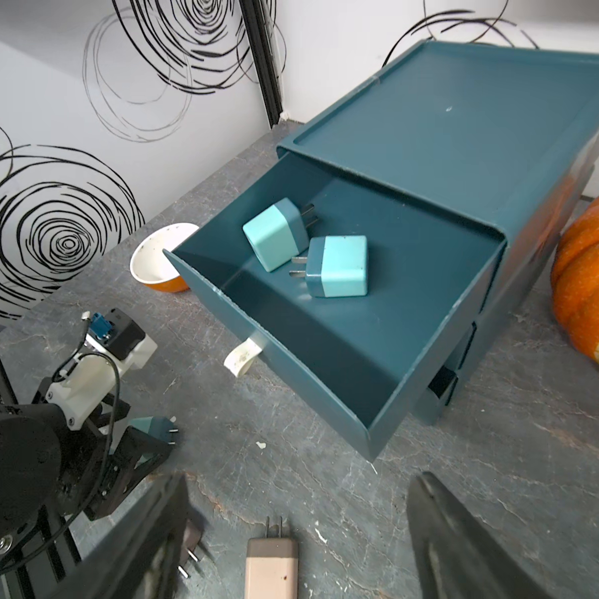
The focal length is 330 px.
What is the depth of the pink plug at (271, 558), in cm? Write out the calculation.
Physical size ≈ 4.3 cm
Edges: (246, 558), (298, 560)
Size in pixels = √((298 − 246)² + (560 − 558)²) = 52 px
Distance = focal length × physical size ÷ size in pixels = 330 × 4.3 ÷ 52 = 27.3 cm
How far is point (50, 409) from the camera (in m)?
0.262
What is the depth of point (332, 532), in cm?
30.1
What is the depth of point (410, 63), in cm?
31.3
